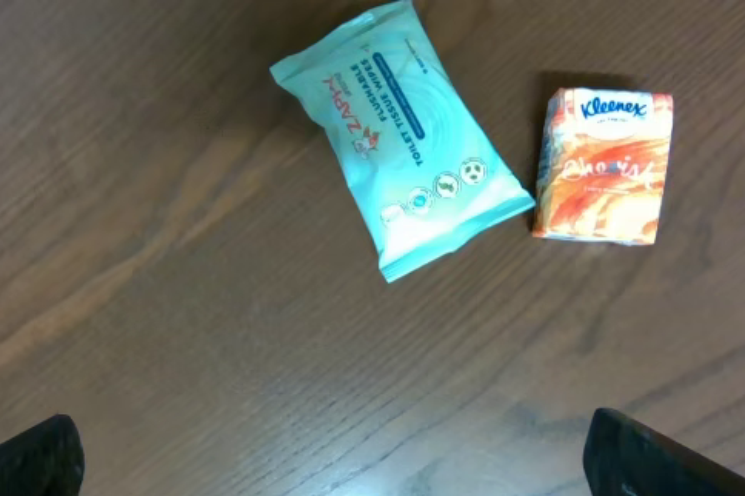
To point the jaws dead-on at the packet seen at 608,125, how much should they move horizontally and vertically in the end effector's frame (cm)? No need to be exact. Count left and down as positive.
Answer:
(-14, -4)
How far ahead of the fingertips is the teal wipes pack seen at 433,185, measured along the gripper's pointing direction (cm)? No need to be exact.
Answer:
18
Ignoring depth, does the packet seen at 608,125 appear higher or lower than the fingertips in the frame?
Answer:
higher
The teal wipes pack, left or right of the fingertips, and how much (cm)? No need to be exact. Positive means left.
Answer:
-5
